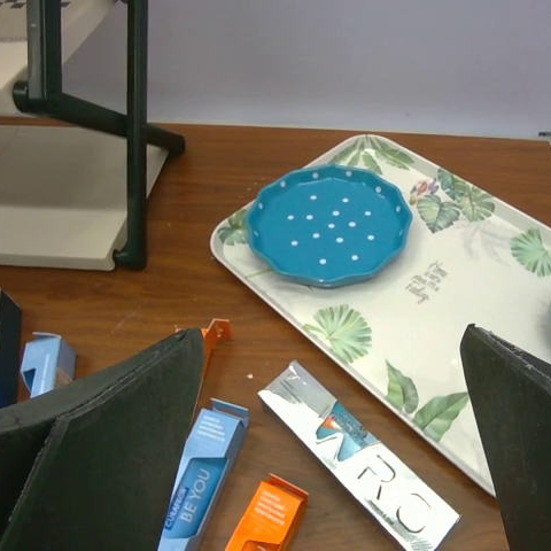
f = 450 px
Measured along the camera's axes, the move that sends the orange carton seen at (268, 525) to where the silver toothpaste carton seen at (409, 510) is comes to 10.6 cm to the right, 1.2 cm up and 0.2 cm back.
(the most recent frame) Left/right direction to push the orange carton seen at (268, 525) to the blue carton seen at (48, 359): left.
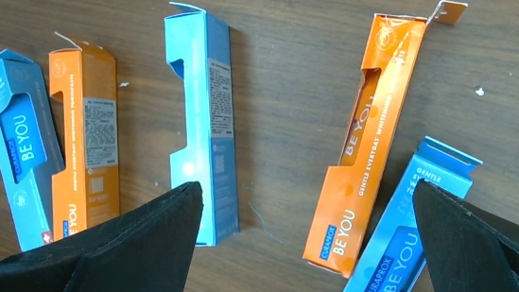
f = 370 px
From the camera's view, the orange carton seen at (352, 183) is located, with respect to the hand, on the right.
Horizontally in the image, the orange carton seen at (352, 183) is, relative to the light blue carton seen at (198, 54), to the right.
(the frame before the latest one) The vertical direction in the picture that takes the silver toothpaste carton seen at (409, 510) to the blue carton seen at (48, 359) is up.
